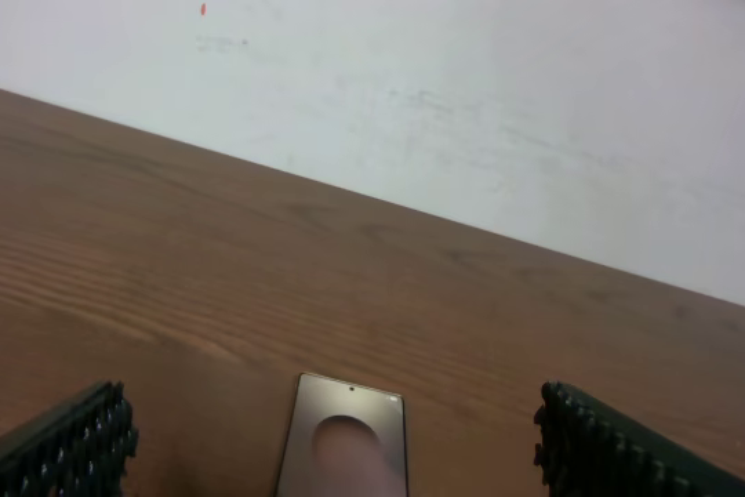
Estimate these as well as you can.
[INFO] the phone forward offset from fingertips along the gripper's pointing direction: 117 millimetres
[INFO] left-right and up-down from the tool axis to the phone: right by 1 millimetre, down by 164 millimetres
